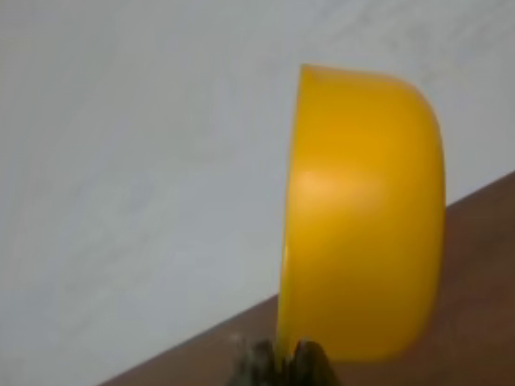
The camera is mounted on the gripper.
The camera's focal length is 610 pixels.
How wide is the bright yellow scoop @ (364, 215) where the fingers would close on it? Answer in a sentence.
The bright yellow scoop @ (364, 215) is roughly 0.029 metres across.
Depth estimate for the bright yellow scoop @ (364, 215), please. Answer in a sentence.
Seen from the camera, the bright yellow scoop @ (364, 215) lies at a depth of 0.106 metres.
